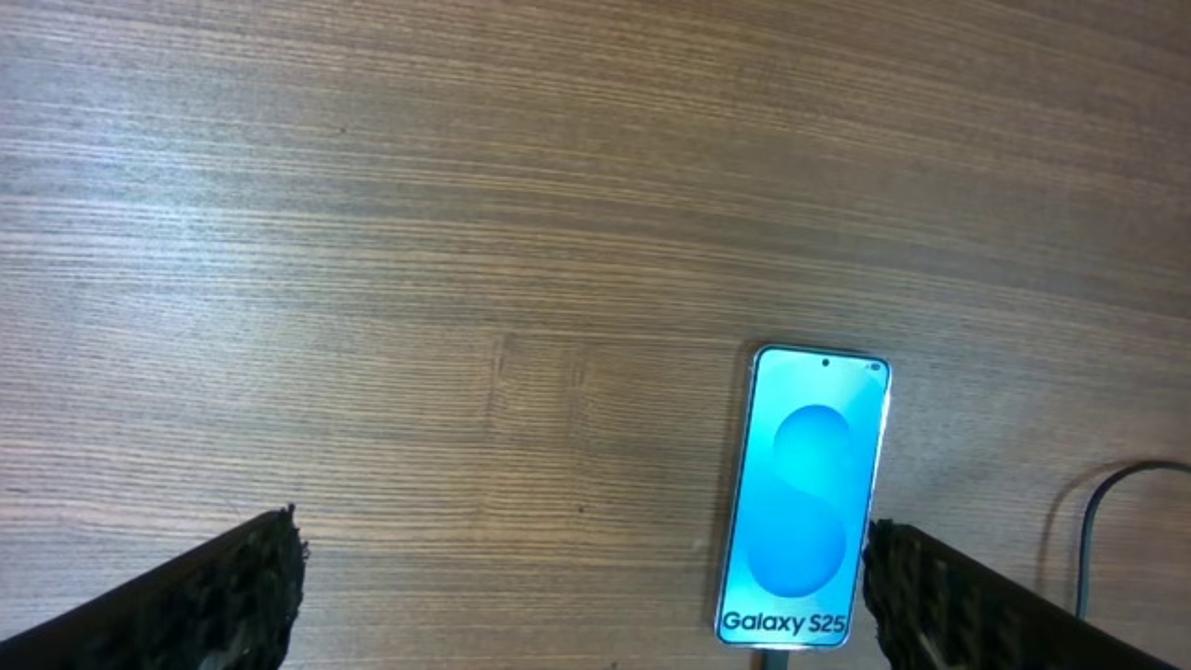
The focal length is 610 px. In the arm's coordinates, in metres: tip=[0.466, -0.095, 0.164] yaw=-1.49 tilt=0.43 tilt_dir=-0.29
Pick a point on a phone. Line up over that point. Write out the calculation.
Phone: pixel (816, 410)
Where the gripper would land: (528, 390)
Gap right in the picture ≈ 0.135 m
Gap up in the picture ≈ -0.010 m
Picture right, in the arm's axes = (cos(yaw), sin(yaw)) = (cos(-1.49), sin(-1.49)) = (0.081, -0.997)
Picture up, in the arm's axes = (-sin(yaw), cos(yaw)) = (0.997, 0.081)
Move = gap right · picture right + gap up · picture up = 0.135 · (0.081, -0.997) + (-0.010) · (0.997, 0.081) = (0.001, -0.135) m
Goal = tip + move = (0.466, -0.095) + (0.001, -0.135) = (0.467, -0.230) m
Length of the move = √(0.001² + (-0.135)²) = 0.135 m
Lined up to begin with (within 0.02 m)? 0.135 ≥ 0.02, so no
